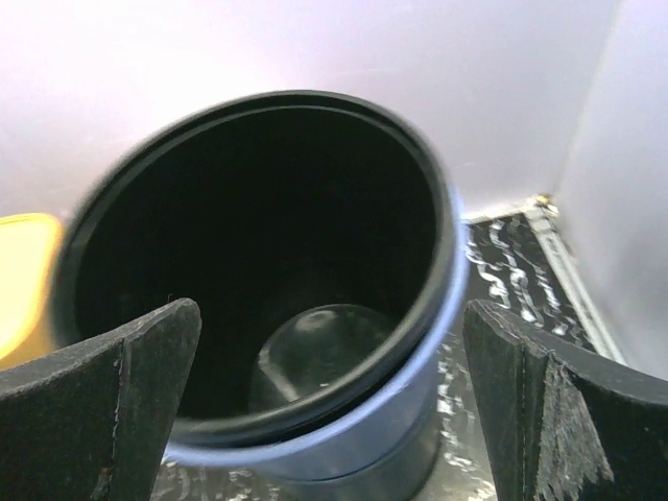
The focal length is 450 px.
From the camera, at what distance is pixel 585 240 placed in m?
0.715

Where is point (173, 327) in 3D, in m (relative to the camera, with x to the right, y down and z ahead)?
(-0.045, 0.022, 0.129)

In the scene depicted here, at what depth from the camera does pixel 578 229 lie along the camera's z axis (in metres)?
0.729

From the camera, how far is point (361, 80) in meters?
0.586

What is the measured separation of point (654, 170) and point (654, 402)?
1.918 ft

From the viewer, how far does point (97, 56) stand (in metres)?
0.523

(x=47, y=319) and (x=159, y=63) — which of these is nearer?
(x=47, y=319)

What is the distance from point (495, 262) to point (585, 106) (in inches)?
10.61

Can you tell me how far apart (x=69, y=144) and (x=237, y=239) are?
37.1 centimetres

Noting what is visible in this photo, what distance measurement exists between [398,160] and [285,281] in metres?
0.204

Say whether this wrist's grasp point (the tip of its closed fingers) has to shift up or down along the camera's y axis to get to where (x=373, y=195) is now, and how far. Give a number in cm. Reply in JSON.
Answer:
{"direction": "up", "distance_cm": 6.0}

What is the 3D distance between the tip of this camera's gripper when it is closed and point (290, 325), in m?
0.355

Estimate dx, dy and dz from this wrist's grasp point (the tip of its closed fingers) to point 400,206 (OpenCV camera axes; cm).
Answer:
(4.9, -5.0, 17.4)

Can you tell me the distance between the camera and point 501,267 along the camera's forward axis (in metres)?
0.733

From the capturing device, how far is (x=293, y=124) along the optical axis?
1.058ft

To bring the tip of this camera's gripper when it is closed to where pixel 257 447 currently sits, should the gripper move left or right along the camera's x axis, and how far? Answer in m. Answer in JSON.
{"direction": "left", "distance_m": 0.033}

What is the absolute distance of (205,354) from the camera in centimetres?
40.5

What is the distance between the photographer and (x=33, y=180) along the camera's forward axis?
2.103ft

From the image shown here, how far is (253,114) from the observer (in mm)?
316

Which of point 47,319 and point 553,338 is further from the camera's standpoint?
point 47,319

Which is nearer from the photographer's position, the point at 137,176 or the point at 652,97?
the point at 137,176

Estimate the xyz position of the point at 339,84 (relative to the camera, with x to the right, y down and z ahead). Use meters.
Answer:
(0.008, -0.215, 0.586)

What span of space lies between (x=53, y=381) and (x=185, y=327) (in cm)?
5.8

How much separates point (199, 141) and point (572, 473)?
298 mm

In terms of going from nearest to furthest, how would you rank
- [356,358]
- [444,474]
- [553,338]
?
[553,338] → [356,358] → [444,474]

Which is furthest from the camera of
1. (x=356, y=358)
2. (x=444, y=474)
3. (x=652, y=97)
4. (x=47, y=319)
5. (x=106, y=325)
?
(x=444, y=474)

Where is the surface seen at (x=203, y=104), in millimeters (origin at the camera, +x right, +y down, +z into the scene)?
(-167, -186, 587)
